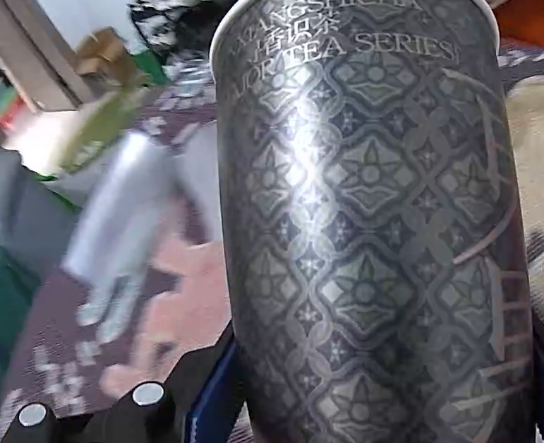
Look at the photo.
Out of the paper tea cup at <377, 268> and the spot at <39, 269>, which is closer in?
The paper tea cup at <377, 268>
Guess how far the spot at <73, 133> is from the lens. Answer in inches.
104.5 in
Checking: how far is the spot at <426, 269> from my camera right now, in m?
0.076 m
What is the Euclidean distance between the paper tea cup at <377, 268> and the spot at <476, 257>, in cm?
2.1 cm
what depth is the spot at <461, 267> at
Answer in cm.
7.7 cm
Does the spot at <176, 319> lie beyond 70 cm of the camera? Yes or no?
No
